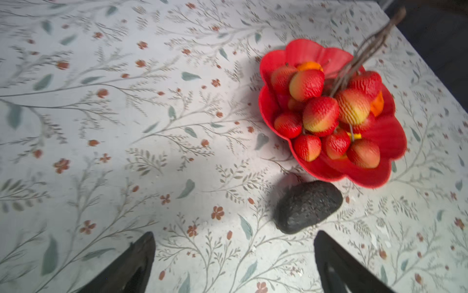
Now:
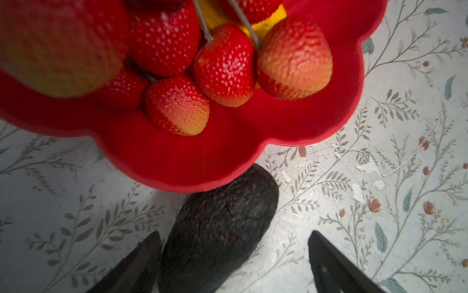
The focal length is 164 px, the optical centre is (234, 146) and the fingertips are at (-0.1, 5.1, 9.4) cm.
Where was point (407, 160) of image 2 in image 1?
[407, 240]
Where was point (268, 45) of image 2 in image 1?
[358, 143]
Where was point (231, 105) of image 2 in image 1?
[333, 156]
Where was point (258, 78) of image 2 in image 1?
[348, 152]
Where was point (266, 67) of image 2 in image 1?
[356, 149]
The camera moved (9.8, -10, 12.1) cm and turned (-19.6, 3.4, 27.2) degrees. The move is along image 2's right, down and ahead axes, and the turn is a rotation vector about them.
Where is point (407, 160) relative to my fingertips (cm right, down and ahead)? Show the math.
Match in image 1: (407, 240)
Lens distortion: small, but non-square pixels can throw off triangulation
Depth by eye ≈ 15.6 cm
Right of the camera = (x − centre x) × depth ÷ focal length = (407 − 234) × 15.6 ÷ 164 = 16.5 cm
Down from the camera = (y − centre y) × depth ÷ focal length = (160 − 146) × 15.6 ÷ 164 = 1.3 cm
Offset = (right, down, depth) − fingertips = (16.5, 1.3, 15.6) − (-0.1, 5.1, 9.4) = (16.6, -3.8, 6.2) cm
Is that point where the fingertips would close? no
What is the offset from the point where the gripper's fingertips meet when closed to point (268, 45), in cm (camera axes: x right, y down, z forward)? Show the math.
Match in image 1: (358, 143)
Lens distortion: small
Corrected for the turn = (358, 143) rotated by (19.6, -3.4, -27.2) degrees = (329, 26)
Parallax in x = 329 − 268 = 61 px
Pixels from centre = 329 − 234 = 95 px
Depth = (focal length × move right − pixels from centre × move ahead) ÷ parallax = (164 × 9.8 − 95 × 12.1) ÷ 61 = (1607.2 − 1149.5) ÷ 61 = 457.7 ÷ 61 = 7.5 cm
Right of the camera ≈ 1.6 cm
Down from the camera ≈ -4.3 cm
Offset = (right, down, depth) − fingertips = (1.6, -4.3, 7.5) − (-0.1, 5.1, 9.4) = (1.7, -9.4, -1.9) cm
Is that point where the fingertips would close? no
